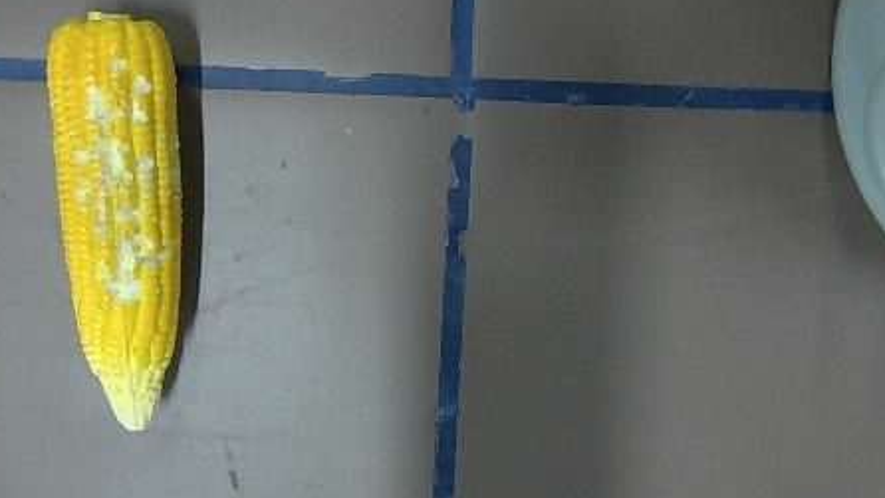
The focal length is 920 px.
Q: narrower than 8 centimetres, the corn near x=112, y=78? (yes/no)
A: Yes.
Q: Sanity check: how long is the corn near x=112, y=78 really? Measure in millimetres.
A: 182 millimetres.
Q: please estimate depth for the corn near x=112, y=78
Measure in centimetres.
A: 36.8 centimetres.
